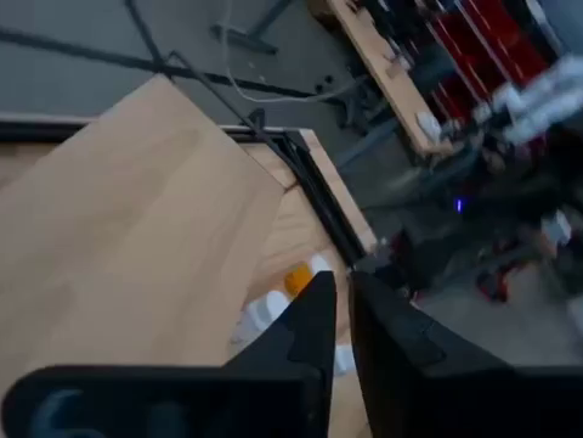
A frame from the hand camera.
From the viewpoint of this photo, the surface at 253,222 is 0.427 meters away.
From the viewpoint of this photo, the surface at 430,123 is 2.576 meters away.
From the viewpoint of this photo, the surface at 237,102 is 2.464 meters away.
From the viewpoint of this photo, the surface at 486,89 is 4.076 meters away.
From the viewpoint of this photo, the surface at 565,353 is 4.781 meters away.
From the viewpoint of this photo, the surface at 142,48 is 2.077 meters away.
